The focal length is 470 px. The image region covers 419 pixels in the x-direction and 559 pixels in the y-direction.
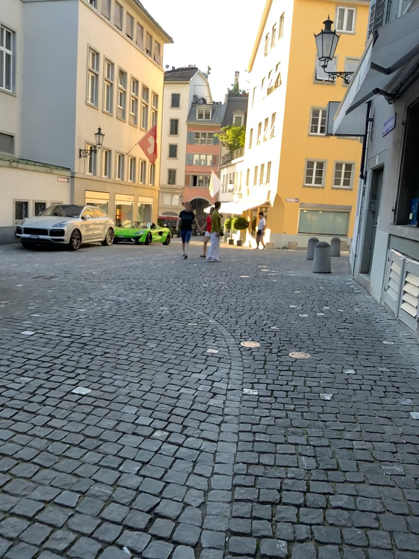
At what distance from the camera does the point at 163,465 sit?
7.55 ft

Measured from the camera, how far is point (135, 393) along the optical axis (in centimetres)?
313

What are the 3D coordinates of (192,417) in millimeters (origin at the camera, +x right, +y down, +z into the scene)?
(-102, 879, 2850)

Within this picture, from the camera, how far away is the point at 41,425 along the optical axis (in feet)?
8.44

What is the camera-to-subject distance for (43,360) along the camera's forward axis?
358cm

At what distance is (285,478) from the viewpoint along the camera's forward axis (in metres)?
2.24

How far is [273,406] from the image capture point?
3062mm

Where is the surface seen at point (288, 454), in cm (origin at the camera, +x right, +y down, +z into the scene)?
(42, 95, 246)

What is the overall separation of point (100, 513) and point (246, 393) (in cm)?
153

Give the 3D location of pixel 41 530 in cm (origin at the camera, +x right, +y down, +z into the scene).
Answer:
(-64, 99, 179)

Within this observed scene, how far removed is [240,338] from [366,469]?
2364 millimetres

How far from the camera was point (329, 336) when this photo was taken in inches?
186

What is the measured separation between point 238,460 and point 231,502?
35cm

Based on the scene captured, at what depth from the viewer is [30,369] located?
11.1ft

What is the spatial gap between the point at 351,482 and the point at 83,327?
311 cm

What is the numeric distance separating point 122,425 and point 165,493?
66 cm

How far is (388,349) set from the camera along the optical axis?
4.30 meters
